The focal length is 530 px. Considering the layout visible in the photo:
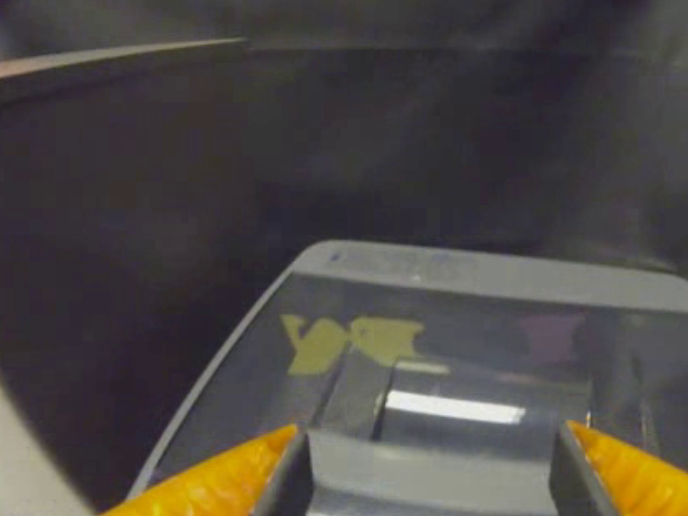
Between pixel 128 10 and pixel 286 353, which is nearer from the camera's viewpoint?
pixel 286 353

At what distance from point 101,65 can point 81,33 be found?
0.670 m

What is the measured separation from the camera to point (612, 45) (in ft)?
2.058

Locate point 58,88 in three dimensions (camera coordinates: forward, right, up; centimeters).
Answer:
(25.3, -16.5, 10.3)

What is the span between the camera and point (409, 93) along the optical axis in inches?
28.91

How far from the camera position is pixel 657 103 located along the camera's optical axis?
0.648 metres

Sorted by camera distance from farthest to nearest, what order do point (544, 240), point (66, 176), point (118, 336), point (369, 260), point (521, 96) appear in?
point (544, 240), point (521, 96), point (369, 260), point (118, 336), point (66, 176)

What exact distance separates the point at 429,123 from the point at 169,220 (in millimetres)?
487

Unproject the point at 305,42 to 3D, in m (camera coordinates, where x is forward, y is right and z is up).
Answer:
(0.717, -0.068, 0.356)

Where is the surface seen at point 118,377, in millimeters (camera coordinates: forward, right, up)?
(338, -160, -95)

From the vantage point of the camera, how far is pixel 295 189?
2.791ft

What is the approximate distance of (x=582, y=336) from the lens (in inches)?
13.86

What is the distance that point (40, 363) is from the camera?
26.9 centimetres

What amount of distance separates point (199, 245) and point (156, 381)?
13.0cm

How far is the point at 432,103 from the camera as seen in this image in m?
0.735

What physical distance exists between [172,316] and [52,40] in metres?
0.757

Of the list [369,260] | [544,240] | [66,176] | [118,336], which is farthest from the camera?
[544,240]

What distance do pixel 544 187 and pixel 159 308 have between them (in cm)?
61.1

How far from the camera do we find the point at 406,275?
0.429 meters

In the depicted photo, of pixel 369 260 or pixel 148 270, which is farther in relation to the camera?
pixel 369 260

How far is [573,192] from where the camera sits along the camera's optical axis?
29.91 inches

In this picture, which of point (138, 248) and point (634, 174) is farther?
point (634, 174)

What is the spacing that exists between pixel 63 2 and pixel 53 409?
84.4cm
